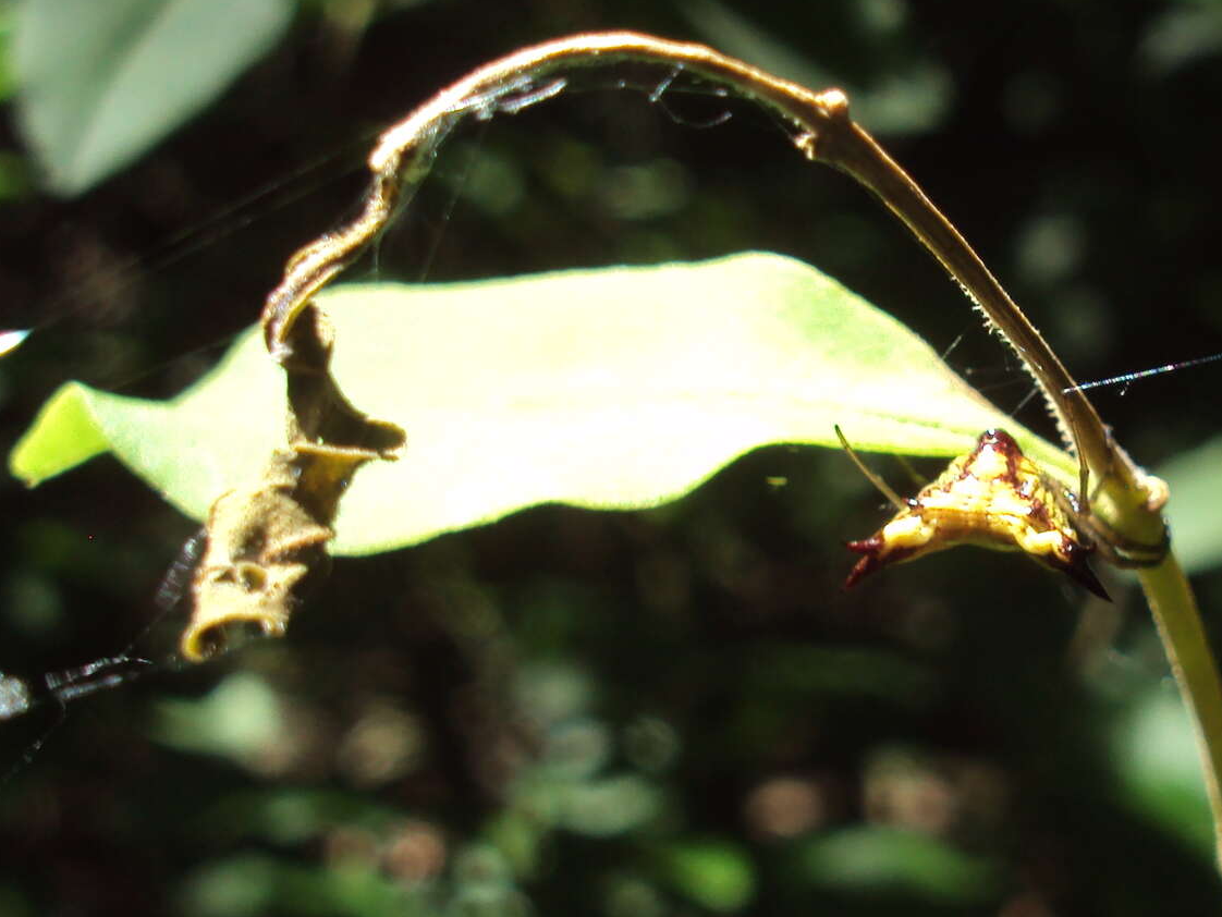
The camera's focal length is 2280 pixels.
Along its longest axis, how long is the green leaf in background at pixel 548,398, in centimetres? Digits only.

4.1

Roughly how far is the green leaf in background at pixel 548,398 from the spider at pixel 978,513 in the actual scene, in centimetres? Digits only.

1.8

